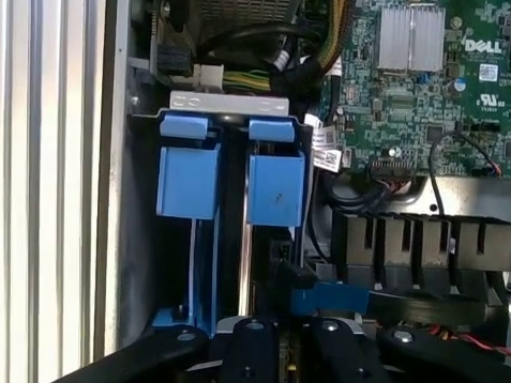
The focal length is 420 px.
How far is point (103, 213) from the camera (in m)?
0.147
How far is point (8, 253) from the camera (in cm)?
32.2
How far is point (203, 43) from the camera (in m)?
0.230
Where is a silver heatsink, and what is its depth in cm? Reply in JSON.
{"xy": [412, 29], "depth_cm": 28.7}
